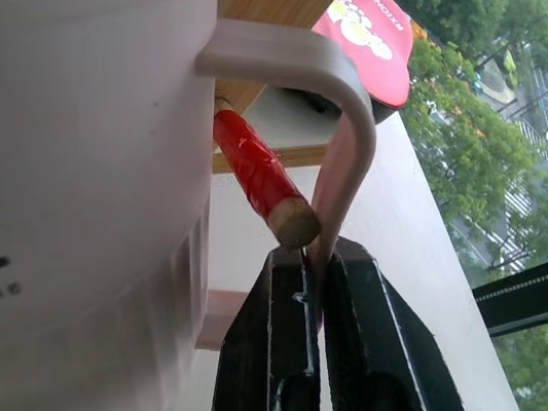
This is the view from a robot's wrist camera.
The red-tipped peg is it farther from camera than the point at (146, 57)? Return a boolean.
True
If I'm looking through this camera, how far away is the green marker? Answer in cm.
The camera can't see the green marker from here.
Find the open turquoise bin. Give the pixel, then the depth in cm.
I can't find the open turquoise bin in this picture.
